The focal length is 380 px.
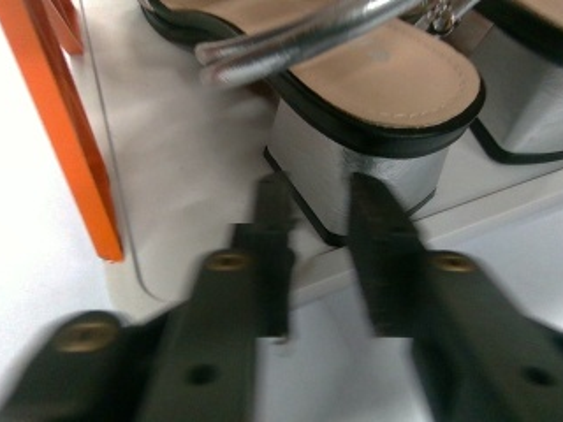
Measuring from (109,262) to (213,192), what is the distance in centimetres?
4.2

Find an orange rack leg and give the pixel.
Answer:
(71, 132)

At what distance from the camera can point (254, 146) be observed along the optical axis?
0.153 meters

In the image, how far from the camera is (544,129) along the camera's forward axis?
13.7cm

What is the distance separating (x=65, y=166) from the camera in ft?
0.353

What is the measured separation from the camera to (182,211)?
0.135 meters

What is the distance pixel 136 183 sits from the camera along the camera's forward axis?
0.460 feet

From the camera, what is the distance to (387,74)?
0.340ft

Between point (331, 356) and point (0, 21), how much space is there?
12.6cm

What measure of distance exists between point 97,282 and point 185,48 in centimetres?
11.7

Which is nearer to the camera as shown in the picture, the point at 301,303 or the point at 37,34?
the point at 37,34

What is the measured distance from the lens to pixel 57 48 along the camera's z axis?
109mm

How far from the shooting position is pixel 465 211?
0.139 m

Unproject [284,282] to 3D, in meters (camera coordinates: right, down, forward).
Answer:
(0.001, 0.015, 0.083)

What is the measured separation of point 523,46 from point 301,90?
85mm

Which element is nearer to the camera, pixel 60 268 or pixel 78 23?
pixel 60 268

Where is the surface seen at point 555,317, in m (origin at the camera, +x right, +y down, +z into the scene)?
(0.095, 0.037, 0.128)

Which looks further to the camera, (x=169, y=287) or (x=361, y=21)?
(x=169, y=287)
